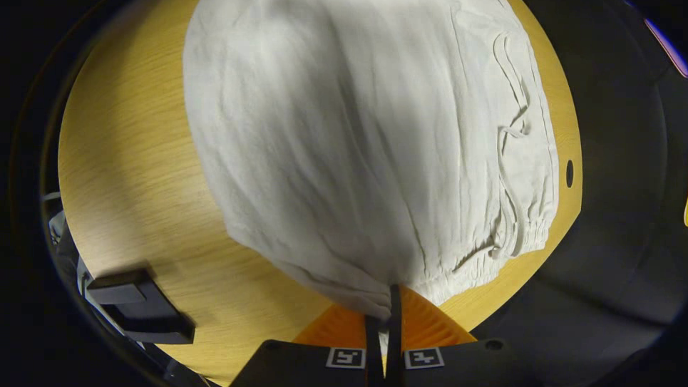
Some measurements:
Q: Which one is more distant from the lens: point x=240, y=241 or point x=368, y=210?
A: Point x=368, y=210
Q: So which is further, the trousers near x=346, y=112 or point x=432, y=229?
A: Point x=432, y=229
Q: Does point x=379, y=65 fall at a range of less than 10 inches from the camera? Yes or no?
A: Yes
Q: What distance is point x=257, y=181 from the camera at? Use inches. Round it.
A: 4 inches
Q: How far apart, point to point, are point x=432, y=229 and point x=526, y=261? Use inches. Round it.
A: 9 inches
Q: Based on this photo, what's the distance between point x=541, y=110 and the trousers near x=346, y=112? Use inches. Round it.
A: 10 inches
